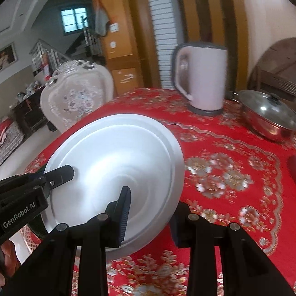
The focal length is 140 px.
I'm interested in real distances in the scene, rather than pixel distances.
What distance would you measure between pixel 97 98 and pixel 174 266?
0.910 m

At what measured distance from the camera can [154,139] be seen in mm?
140

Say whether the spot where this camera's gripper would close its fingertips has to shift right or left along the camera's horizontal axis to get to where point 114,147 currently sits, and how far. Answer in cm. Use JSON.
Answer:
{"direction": "left", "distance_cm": 4.0}

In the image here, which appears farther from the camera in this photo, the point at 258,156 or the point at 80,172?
the point at 258,156

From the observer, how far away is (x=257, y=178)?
9.30 inches

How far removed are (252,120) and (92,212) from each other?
449mm

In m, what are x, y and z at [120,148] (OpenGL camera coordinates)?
(-0.033, -0.001, -0.168)

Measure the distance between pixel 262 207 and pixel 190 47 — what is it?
436 millimetres

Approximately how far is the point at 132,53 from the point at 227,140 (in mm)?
992

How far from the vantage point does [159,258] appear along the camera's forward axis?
0.167 meters

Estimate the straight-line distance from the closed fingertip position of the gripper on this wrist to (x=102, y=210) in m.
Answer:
0.064

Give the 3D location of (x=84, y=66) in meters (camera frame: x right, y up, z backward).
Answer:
(-0.387, 0.508, -0.693)

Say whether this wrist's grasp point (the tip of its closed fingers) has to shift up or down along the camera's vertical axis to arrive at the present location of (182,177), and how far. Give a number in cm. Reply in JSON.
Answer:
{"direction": "up", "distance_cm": 2.1}

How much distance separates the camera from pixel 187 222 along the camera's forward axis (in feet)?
0.244

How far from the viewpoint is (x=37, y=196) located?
76mm

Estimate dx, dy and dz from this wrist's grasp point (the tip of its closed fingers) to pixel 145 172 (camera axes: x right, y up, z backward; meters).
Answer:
(-0.003, 0.015, -0.026)

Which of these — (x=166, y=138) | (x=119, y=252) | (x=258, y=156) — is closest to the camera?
(x=119, y=252)

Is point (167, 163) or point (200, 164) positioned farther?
point (200, 164)

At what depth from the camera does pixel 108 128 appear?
165 mm

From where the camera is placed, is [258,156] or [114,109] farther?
[114,109]

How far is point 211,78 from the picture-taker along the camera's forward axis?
36.0 cm

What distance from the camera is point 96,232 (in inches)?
2.48

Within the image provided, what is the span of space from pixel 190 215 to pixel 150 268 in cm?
16.0

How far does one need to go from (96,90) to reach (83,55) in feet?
10.487

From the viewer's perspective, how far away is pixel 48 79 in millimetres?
2103

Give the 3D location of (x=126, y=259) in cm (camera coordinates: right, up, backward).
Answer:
(-3.3, -17.4, -17.0)

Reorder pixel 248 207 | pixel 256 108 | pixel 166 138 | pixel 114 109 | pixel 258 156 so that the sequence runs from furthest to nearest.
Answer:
pixel 114 109, pixel 256 108, pixel 258 156, pixel 248 207, pixel 166 138
